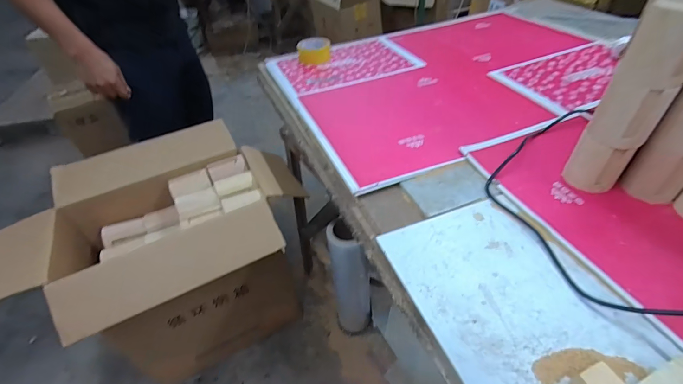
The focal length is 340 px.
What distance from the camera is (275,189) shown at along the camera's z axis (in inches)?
33.41

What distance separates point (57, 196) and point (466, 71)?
115.9 cm

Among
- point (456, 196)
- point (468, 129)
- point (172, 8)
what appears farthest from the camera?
point (172, 8)

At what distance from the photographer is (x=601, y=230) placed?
0.538 m

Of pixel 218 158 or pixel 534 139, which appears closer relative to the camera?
pixel 534 139

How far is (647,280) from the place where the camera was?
49.1 cm

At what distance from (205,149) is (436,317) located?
3.136 feet

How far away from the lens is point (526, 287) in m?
0.472

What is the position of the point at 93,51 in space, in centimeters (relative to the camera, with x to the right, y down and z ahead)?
(-61.3, -34.8, 84.3)

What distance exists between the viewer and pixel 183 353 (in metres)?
1.063

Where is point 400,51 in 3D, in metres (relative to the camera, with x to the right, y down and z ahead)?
(0.188, -0.449, 1.088)

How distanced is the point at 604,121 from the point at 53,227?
1.141 m

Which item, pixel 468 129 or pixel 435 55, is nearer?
pixel 468 129

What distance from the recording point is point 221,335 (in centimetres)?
104.1

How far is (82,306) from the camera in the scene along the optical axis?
641 mm

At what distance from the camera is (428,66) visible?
39.91 inches

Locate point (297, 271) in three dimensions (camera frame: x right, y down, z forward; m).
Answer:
(-0.166, 0.297, 1.277)

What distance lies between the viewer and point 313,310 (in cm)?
119.1

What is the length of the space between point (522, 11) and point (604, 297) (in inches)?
47.07

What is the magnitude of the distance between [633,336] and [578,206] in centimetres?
22.8

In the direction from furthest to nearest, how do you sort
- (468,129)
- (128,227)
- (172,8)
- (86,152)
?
(86,152)
(172,8)
(128,227)
(468,129)

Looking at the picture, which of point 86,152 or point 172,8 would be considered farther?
point 86,152

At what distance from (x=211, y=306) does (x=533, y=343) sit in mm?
803
